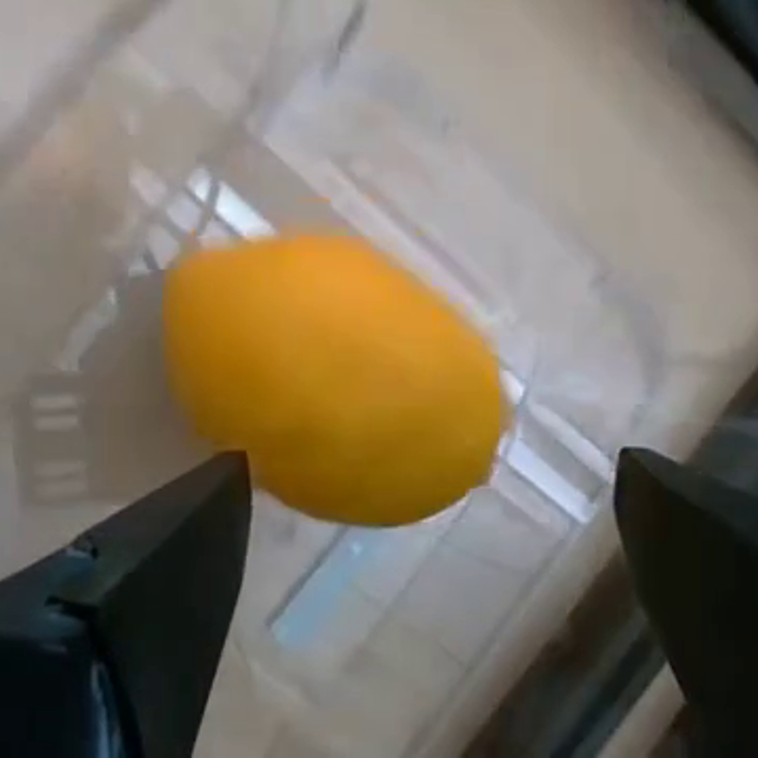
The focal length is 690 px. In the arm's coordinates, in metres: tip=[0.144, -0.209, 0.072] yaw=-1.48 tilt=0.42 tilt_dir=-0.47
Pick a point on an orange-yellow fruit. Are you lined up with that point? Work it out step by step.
Orange-yellow fruit: pixel (331, 380)
Spot straight below the gripper: (392, 476)
Gap right in the image ≈ -0.012 m
Gap up in the image ≈ 0.018 m
Image right, in the arm's axes = (cos(yaw), sin(yaw)) = (cos(-1.48), sin(-1.48)) = (0.091, -0.996)
Image up, in the arm's axes = (-sin(yaw), cos(yaw)) = (0.996, 0.091)
Move = gap right × image right + gap up × image up = -0.012 × (0.091, -0.996) + 0.018 × (0.996, 0.091) = (0.017, 0.014) m
Goal = tip + move = (0.144, -0.209) + (0.017, 0.014) = (0.161, -0.195) m
Distance to move = √(0.017² + 0.014²) = 0.022 m
Lined up (within 0.02 m)? 0.022 ≥ 0.02, so no
